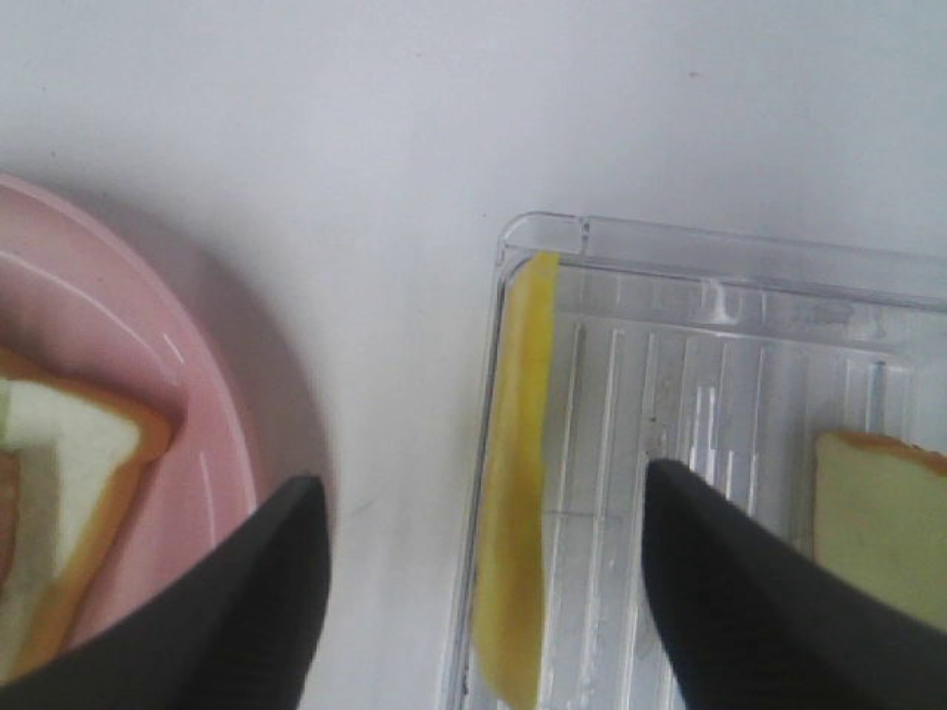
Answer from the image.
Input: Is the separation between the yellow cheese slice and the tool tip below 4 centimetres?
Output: Yes.
